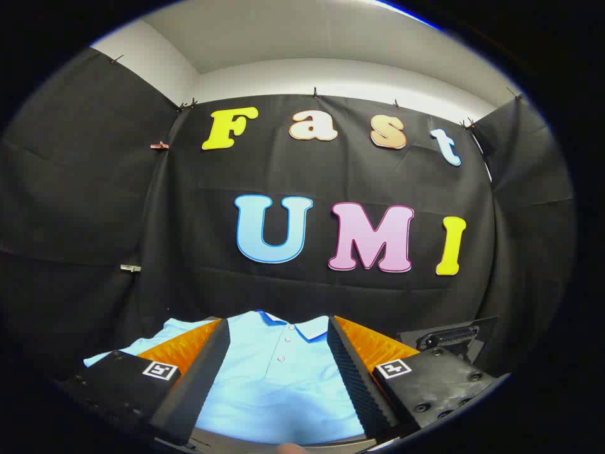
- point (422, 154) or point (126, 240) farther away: point (422, 154)
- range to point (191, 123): 85.5cm
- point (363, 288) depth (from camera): 75.2cm
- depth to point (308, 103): 88.4cm
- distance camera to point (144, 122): 61.8cm
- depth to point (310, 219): 80.6cm
